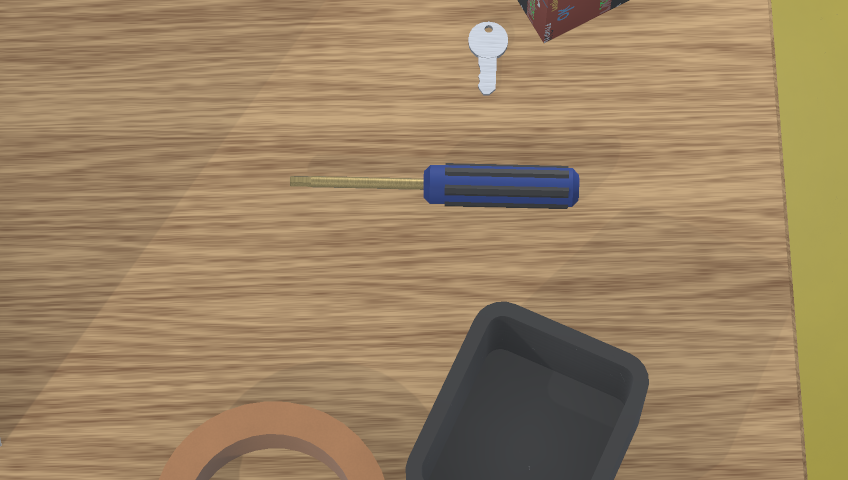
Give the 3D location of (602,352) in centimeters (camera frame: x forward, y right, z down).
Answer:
(115.8, 7.9, 5.0)

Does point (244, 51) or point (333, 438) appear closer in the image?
point (333, 438)

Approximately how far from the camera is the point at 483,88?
1255 millimetres

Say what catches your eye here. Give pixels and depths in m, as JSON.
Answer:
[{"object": "key", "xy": [487, 52], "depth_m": 1.261}]

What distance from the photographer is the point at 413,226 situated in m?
1.234

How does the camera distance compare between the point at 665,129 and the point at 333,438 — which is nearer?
the point at 333,438

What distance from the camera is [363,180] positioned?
4.030 ft

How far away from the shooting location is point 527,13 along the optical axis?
49.87 inches

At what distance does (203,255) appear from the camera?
1.229 meters

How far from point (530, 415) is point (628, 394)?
4.8 centimetres

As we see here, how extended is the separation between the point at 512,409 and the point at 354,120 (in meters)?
0.163

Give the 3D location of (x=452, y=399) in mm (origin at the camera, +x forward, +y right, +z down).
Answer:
(1151, 13, 70)

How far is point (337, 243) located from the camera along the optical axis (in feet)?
4.038

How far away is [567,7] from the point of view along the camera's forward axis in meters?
1.240

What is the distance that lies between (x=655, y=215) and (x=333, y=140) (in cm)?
15.7

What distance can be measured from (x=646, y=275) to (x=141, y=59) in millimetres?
265

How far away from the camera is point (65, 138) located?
125.0cm
